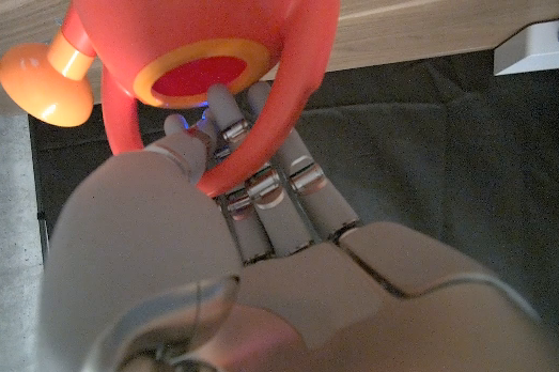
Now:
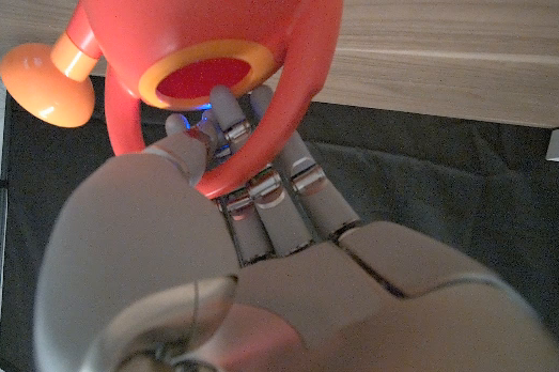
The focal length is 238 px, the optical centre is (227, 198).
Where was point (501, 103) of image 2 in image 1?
[439, 37]
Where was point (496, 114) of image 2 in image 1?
[440, 48]
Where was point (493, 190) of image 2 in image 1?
[455, 113]
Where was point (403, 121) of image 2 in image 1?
[366, 74]
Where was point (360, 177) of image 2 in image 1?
[340, 131]
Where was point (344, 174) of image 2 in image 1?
[326, 132]
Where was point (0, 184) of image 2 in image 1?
[38, 216]
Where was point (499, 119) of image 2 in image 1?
[445, 51]
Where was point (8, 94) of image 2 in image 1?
[31, 139]
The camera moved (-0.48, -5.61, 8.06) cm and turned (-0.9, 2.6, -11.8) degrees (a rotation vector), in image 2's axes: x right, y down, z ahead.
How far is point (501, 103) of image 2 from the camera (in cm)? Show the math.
Match in image 1: (439, 37)
Lens distortion: small, but non-square pixels can throw off triangulation
Depth by eye ~ 34.5 cm
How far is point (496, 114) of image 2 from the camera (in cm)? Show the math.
Match in image 1: (440, 48)
Lens distortion: small, but non-square pixels can throw off triangulation
Depth by eye ~ 37.6 cm
